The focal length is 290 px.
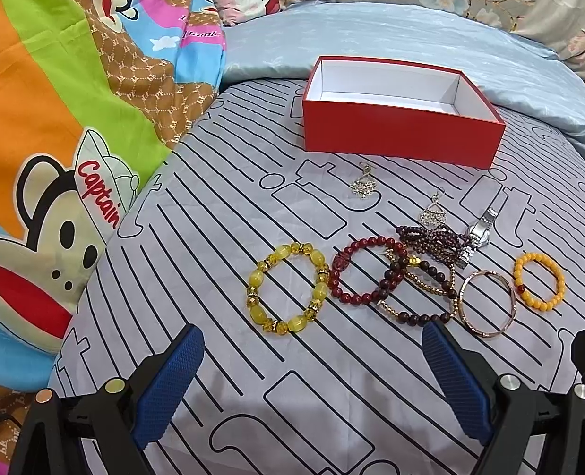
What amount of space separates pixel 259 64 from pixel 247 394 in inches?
19.90

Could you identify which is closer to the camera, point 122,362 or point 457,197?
point 122,362

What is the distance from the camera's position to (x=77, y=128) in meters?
0.222

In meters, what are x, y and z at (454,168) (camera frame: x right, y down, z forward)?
(0.184, -0.081, 0.290)

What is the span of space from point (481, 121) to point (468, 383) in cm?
28.3

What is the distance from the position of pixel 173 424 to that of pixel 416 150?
1.132ft

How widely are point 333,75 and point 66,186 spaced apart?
0.399 metres

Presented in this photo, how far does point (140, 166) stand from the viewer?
1.044 ft

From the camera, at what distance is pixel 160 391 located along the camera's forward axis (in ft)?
0.246

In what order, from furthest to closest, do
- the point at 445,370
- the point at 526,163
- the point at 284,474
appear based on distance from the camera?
1. the point at 526,163
2. the point at 284,474
3. the point at 445,370

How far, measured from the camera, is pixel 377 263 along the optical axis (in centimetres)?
22.8

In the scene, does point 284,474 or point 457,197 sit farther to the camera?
point 457,197

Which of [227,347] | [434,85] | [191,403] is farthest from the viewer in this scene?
[434,85]

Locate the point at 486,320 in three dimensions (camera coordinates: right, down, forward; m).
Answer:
(0.151, 0.065, 0.184)

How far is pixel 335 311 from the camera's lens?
20.6cm

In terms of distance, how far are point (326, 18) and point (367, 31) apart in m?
0.218

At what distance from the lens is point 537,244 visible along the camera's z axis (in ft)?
0.713

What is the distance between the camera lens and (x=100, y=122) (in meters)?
0.257

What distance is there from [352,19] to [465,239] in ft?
2.791

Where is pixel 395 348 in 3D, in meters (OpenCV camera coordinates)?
(0.071, 0.078, 0.183)

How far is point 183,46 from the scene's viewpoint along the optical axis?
490 millimetres

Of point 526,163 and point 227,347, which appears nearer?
point 227,347

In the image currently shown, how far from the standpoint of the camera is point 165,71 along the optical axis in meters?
0.411
